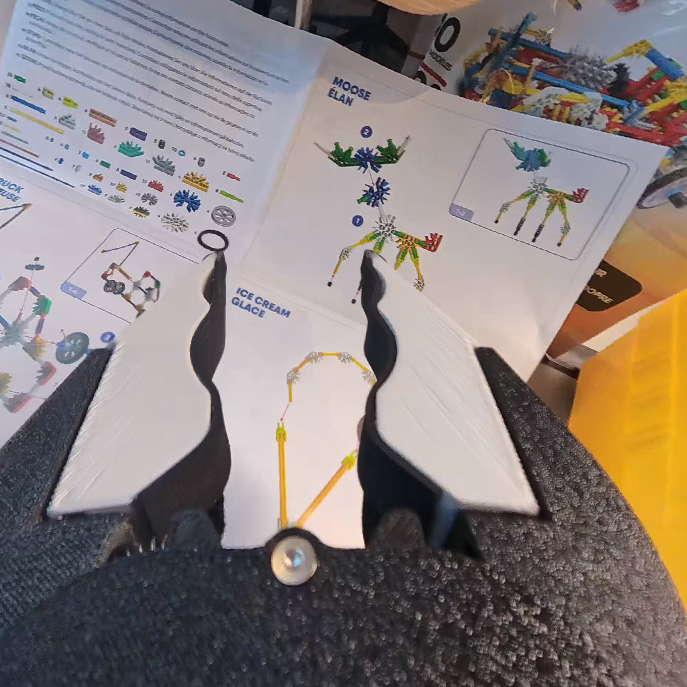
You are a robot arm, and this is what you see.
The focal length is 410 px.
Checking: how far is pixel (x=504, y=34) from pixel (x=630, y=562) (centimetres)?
~28.0 cm
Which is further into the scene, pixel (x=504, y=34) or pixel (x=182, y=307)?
Pixel (x=504, y=34)
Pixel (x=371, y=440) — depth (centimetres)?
~7.6 cm
